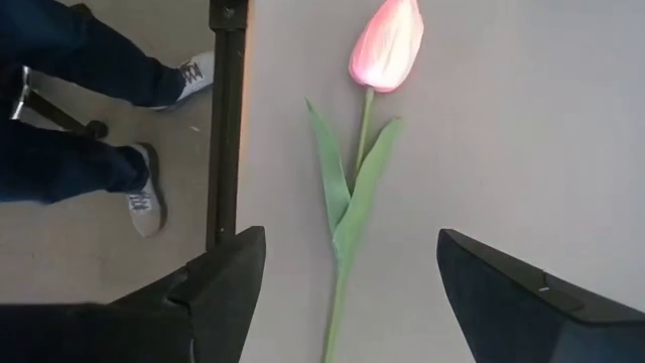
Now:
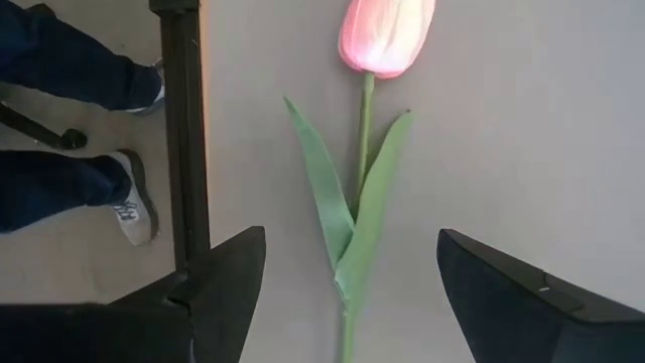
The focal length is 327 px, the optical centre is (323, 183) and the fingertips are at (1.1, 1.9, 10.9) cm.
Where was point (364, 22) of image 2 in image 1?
[368, 48]
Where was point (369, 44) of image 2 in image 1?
[370, 65]
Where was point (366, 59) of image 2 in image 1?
[368, 76]
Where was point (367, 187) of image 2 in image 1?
[363, 170]
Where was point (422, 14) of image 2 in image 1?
[411, 45]
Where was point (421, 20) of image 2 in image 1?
[410, 49]
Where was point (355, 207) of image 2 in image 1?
[352, 185]
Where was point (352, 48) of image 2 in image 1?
[358, 68]
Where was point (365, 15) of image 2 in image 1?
[369, 43]
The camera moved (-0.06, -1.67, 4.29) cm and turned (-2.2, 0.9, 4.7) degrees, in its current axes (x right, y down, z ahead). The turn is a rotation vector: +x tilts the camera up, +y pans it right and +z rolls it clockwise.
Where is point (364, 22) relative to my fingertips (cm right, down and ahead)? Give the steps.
In image 1: (368, 48)
Lens distortion: small
With the camera's turn undone = (368, 48) rotated by (2.2, -0.9, -4.7) degrees = (352, 30)
Shift in x = 352 - 364 = -12 px
Pixels from centre = 352 - 323 = 29 px
Depth = (focal length * move right - pixels from centre * move ahead) / shift = (327 * (-0.06) - 29 * 4.29) / (-12) = (-19.62 - 124.41) / (-12) = -144.03 / (-12) = 12.0 cm
Right of the camera = (x - centre x) * depth / focal length = (364 - 323) * 12.0 / 327 = 1.5 cm
Down from the camera = (y - centre y) * depth / focal length = (22 - 183) * 12.0 / 327 = -5.9 cm
From the fingertips = (right, down, depth) - fingertips = (1.5, -5.9, 12.0) - (1.1, 1.9, 10.9) = (0.4, -7.8, 1.1) cm
Would the fingertips close on that exact spot? no
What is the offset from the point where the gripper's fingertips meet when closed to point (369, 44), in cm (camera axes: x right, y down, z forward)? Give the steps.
In image 1: (370, 65)
Lens distortion: small, but the shift is too small to rely on once the turn is undone
Estimated depth ≈ 11.6 cm
Right of the camera = (x - centre x) * depth / focal length = (369 - 323) * 11.6 / 327 = 1.6 cm
Down from the camera = (y - centre y) * depth / focal length = (44 - 183) * 11.6 / 327 = -4.9 cm
From the fingertips = (right, down, depth) - fingertips = (1.6, -4.9, 11.6) - (1.1, 1.9, 10.9) = (0.5, -6.8, 0.7) cm
Would the fingertips close on that exact spot? no
